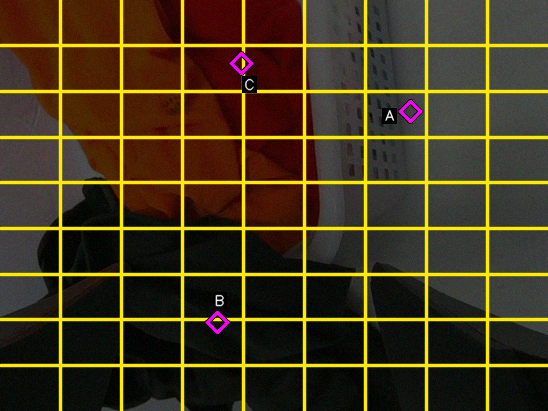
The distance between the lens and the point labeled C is 20.6 cm.
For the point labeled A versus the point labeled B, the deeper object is the point labeled A.
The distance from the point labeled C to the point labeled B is 13.4 cm.
